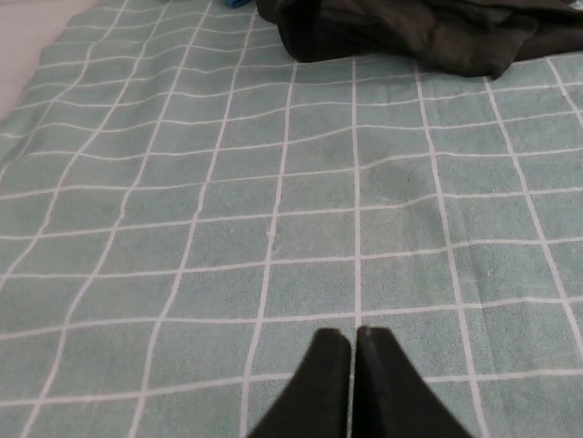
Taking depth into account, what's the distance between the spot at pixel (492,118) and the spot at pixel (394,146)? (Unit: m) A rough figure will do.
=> ~0.07 m
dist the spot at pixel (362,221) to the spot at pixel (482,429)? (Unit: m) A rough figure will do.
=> ~0.14 m
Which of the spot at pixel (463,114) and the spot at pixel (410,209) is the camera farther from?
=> the spot at pixel (463,114)
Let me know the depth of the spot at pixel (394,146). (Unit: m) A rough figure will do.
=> ~0.40 m
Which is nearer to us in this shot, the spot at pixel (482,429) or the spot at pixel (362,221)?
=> the spot at pixel (482,429)
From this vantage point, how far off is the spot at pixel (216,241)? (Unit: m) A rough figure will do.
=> ~0.36 m
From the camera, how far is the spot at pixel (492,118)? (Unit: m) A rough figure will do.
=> ~0.41 m
